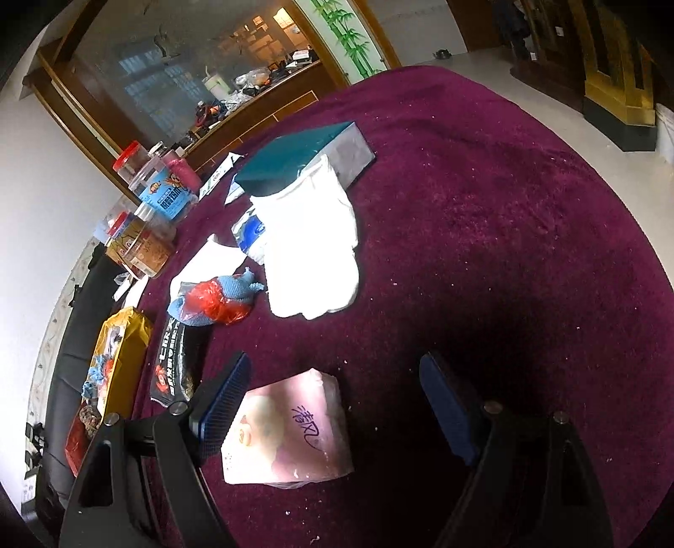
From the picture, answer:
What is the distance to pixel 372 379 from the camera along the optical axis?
0.13 meters

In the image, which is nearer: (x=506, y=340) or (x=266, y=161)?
(x=506, y=340)

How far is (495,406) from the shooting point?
68 mm

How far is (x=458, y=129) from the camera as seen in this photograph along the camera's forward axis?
0.21 metres

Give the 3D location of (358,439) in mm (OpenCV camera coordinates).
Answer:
(11, 79, 115)

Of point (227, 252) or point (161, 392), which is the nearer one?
point (161, 392)

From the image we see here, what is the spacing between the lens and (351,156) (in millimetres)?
222

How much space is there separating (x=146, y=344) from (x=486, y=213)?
1.352 ft

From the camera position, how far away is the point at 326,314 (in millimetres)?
169

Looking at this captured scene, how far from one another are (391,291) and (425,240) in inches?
1.69

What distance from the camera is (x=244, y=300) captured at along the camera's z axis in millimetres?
202

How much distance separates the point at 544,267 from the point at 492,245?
36 mm

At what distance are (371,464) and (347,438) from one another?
0.02m

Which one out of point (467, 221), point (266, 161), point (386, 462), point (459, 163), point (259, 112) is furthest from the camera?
point (259, 112)

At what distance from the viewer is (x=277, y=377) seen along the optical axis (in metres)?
0.16

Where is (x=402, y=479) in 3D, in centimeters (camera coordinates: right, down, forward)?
(3.1, 9.1, 9.3)

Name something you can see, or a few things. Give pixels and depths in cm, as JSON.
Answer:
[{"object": "teal box", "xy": [303, 158], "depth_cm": 20.3}, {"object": "maroon tablecloth", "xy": [484, 219], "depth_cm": 14.7}, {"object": "yellow box", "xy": [122, 362], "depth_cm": 24.2}, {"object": "black snack bag", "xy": [179, 358], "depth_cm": 18.8}, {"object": "pink tissue pack", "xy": [291, 434], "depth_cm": 10.8}, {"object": "white cloth", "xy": [311, 249], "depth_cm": 18.0}]

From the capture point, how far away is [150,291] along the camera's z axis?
0.39 meters
